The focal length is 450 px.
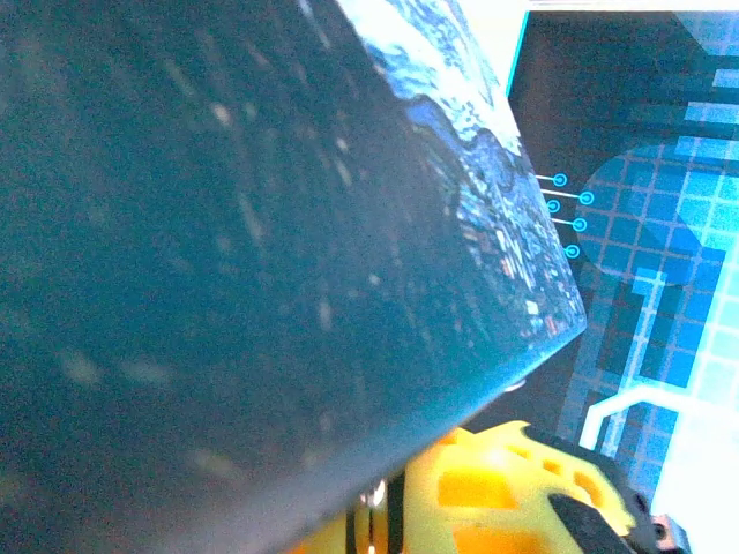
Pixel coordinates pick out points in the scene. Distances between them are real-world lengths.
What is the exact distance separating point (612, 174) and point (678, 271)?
0.148 meters

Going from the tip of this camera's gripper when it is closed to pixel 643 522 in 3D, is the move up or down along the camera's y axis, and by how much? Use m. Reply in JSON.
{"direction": "down", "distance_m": 0.046}

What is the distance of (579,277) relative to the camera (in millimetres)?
605

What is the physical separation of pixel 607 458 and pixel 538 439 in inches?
1.02

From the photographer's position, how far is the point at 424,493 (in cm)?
6.2

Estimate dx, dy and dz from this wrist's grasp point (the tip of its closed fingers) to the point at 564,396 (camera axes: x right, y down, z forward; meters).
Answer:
(0.264, 0.129, 0.516)

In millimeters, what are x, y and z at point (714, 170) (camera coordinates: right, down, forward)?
(422, -130, 545)

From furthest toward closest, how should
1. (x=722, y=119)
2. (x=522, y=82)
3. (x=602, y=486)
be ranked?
(x=522, y=82) > (x=722, y=119) > (x=602, y=486)

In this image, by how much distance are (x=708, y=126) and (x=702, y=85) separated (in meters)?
0.052

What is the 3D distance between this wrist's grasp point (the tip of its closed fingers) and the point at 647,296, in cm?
59.5

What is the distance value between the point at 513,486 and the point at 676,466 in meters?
0.640

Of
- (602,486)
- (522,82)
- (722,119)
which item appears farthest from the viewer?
(522,82)

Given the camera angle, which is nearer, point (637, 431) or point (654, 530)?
point (654, 530)

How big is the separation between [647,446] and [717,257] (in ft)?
0.818

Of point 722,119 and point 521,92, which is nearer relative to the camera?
point 722,119

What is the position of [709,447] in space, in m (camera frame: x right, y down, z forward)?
(0.411, 0.206, 0.537)

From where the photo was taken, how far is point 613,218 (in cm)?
58.9

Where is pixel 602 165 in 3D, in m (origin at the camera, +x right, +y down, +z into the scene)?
(0.312, -0.148, 0.597)

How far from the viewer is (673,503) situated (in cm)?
55.1

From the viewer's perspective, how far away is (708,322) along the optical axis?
542 millimetres

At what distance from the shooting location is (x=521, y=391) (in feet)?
2.076

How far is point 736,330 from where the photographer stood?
1.738ft

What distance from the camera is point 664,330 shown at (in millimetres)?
561

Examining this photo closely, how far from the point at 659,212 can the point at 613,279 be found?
100mm

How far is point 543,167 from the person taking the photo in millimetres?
628
